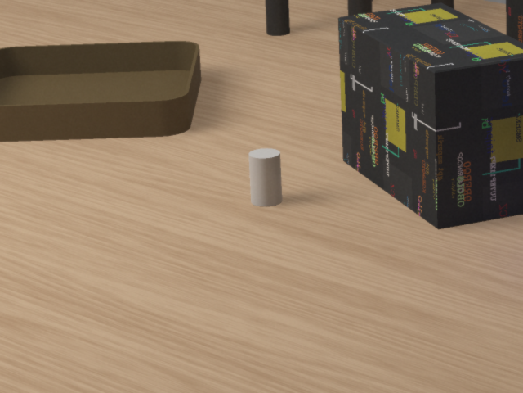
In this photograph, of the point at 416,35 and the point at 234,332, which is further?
the point at 416,35

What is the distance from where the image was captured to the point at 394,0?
60.71 inches

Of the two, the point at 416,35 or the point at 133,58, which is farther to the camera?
the point at 133,58

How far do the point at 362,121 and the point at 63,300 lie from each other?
0.744 feet

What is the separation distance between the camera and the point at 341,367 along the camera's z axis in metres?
0.927

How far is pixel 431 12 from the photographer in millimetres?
1167

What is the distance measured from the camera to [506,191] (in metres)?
1.092

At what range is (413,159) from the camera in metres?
1.099

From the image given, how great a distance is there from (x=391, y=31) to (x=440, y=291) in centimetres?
18.5

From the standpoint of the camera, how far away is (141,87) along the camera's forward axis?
134.7 centimetres

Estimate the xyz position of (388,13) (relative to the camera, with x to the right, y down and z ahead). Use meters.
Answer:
(0.071, -0.102, 1.169)

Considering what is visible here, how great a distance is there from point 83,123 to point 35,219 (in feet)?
0.455

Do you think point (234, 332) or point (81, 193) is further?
point (81, 193)

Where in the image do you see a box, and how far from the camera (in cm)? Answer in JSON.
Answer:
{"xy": [434, 111], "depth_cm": 106.4}

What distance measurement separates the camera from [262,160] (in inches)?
44.14

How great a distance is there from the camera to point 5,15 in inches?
61.10

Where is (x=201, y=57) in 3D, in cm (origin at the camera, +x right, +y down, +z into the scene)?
(-4.1, -9.4, 141.9)

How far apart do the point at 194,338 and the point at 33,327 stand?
0.261ft
